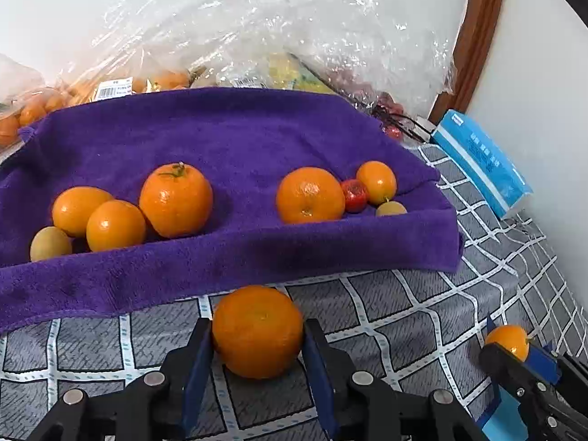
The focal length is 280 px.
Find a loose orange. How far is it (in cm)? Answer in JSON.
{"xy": [257, 331], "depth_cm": 10.5}
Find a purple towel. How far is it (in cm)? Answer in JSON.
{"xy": [216, 141], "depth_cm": 23.9}
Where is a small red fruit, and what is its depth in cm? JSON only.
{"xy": [353, 195], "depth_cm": 18.7}
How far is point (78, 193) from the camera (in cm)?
13.7
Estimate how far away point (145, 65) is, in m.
0.258
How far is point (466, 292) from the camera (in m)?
0.159
